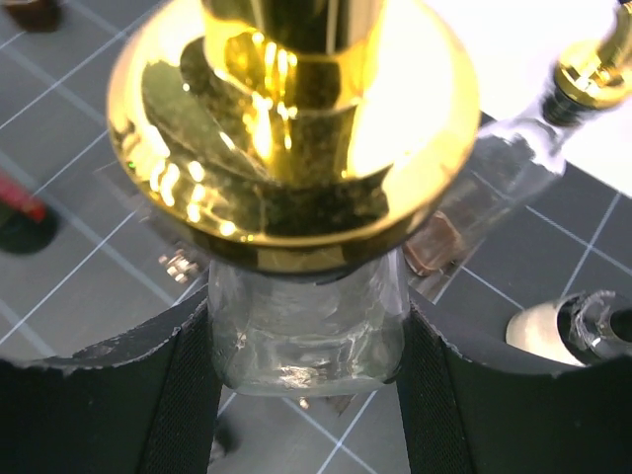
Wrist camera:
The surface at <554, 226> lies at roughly 43.0 centimeters from the camera.
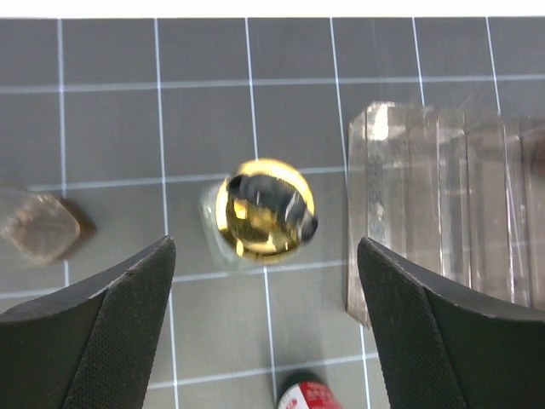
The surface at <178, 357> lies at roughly 35.2 centimeters from the camera.
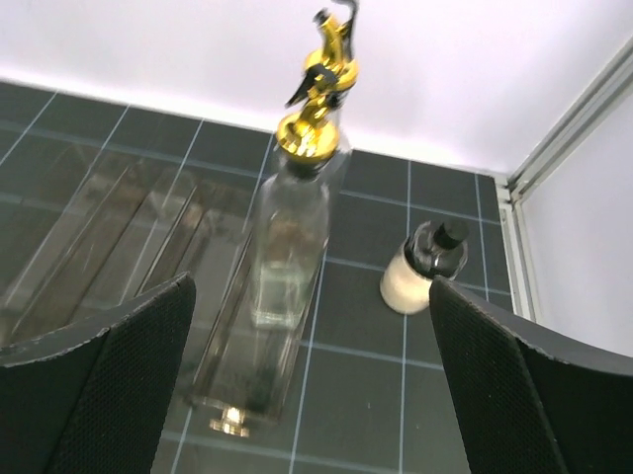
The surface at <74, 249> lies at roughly 43.6 centimeters from the camera.
